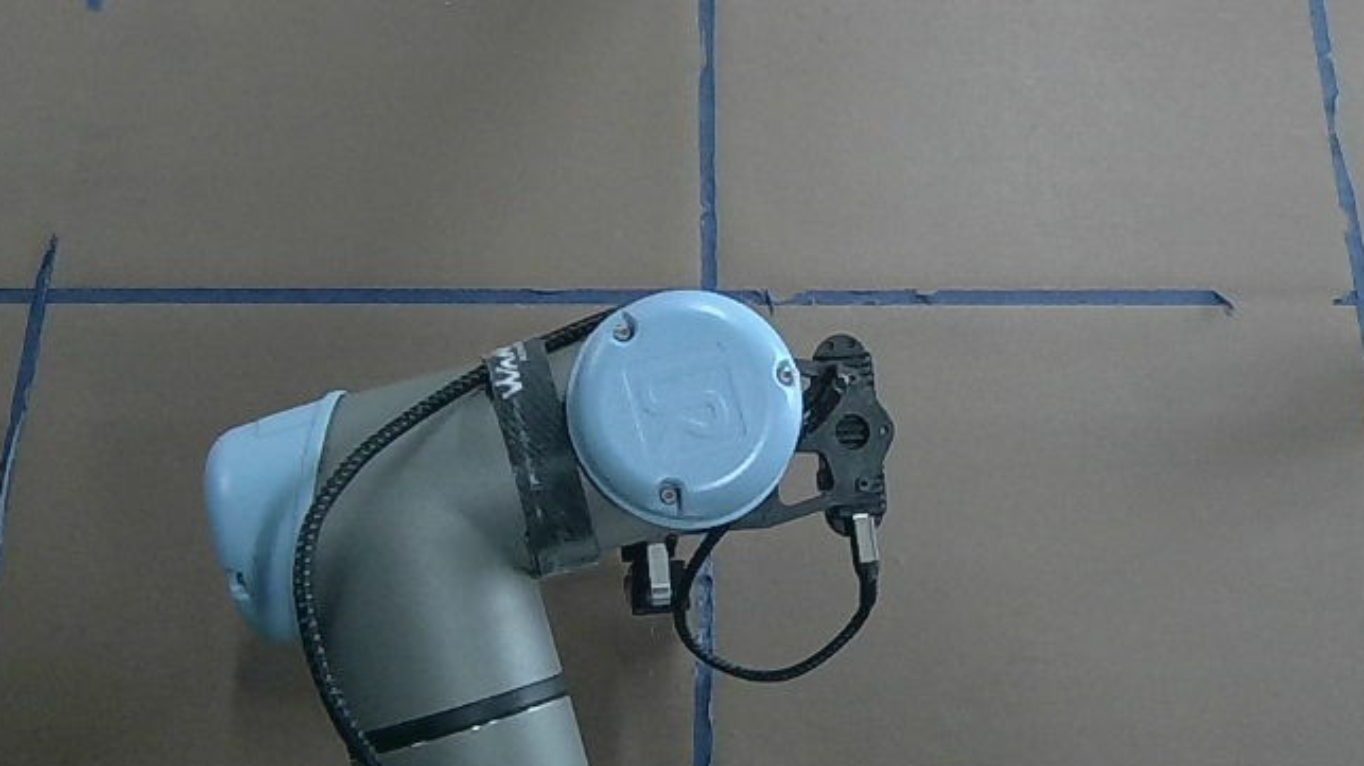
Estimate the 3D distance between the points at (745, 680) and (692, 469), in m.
0.370
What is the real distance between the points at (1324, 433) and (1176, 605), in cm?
14.4
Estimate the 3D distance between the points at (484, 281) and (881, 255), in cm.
24.2
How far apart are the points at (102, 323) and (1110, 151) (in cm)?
62.7
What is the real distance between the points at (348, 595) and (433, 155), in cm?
52.4
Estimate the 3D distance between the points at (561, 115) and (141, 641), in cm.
40.6
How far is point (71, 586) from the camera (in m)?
0.829
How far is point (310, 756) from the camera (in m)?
0.797
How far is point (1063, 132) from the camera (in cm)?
94.0
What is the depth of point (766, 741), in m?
0.798
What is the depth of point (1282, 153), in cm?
93.7
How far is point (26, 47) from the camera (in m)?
0.954
